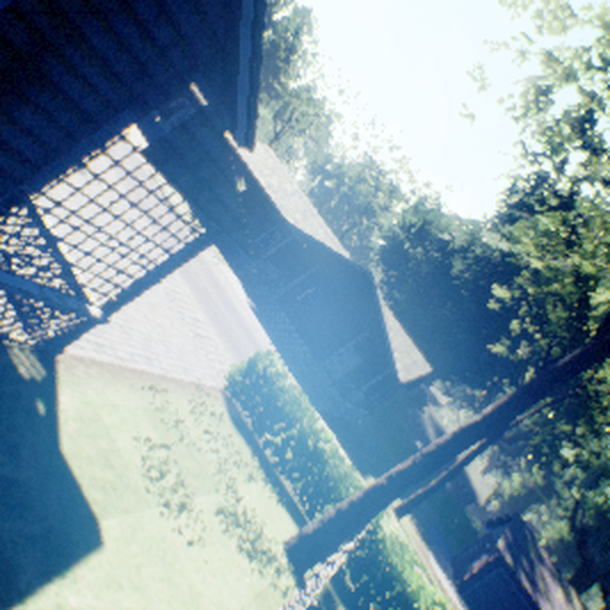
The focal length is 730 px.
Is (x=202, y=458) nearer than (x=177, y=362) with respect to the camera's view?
Yes

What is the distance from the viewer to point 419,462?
16813mm

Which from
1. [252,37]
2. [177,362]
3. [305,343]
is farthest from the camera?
[305,343]

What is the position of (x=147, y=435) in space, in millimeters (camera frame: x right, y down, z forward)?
(-2873, 2327, 13646)

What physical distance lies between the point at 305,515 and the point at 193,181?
14.5 metres

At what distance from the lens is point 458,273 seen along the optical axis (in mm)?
64449

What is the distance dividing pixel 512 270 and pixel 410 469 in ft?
149

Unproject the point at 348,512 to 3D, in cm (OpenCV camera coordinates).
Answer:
(100, 462, 1689)

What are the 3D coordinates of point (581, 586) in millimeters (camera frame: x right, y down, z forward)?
(30214, 30267, 81815)

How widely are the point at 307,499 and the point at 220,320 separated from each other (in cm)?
1011

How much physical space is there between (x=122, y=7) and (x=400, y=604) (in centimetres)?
1730

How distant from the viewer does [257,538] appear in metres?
15.7

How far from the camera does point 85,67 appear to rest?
22.0 ft

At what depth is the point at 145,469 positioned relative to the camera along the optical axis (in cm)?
1254

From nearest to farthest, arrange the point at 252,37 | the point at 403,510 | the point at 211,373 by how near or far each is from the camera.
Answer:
1. the point at 252,37
2. the point at 211,373
3. the point at 403,510

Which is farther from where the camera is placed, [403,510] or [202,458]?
[403,510]

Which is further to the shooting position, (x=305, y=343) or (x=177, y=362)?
(x=305, y=343)

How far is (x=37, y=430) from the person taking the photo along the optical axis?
9.98m

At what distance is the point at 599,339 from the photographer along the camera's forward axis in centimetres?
1637

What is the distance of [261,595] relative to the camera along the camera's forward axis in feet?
45.5

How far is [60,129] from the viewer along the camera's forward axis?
7.27 m

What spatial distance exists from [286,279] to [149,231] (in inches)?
909

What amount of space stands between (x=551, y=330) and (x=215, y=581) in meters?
27.3
